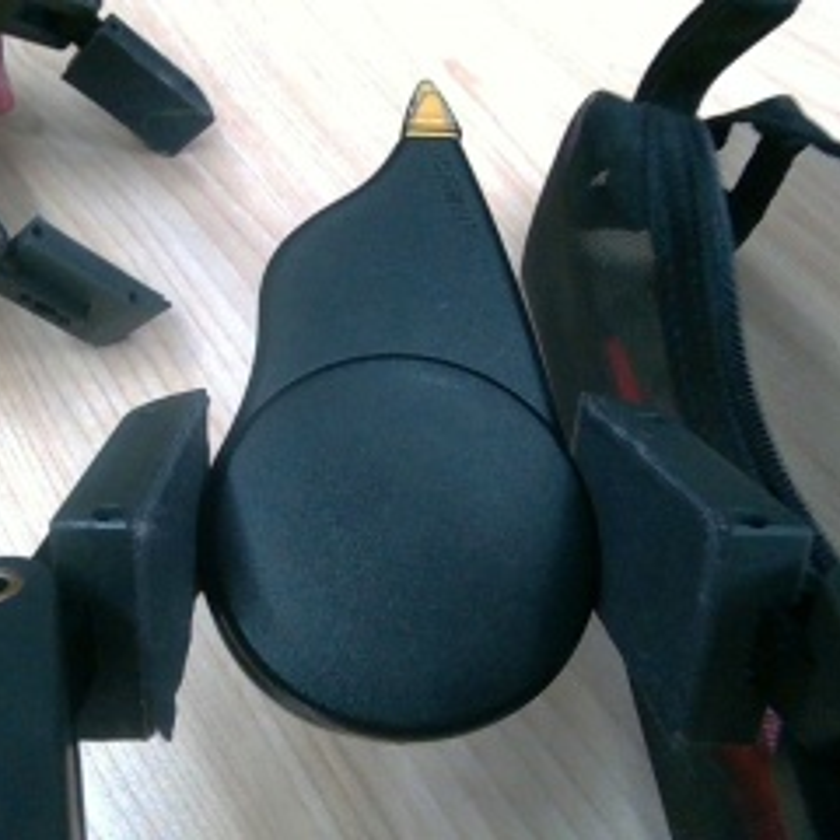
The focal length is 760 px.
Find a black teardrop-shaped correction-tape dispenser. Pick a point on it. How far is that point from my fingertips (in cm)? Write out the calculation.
Where the fingertips would meet: at (374, 463), depth ≈ 11.2 cm
Black teardrop-shaped correction-tape dispenser: at (400, 558), depth ≈ 7.7 cm
Forward = object depth - fingertip depth = 7.7 - 11.2 = -3.5 cm
Right of the fingertips ≈ 0.0 cm
Down from the fingertips ≈ 0.8 cm
Total distance = sqrt(forward^2 + right^2 + down^2) = sqrt((-3.5)^2 + 0.0^2 + 0.8^2) = 3.6 cm
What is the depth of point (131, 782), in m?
0.153
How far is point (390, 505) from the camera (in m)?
0.079
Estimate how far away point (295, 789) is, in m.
0.155
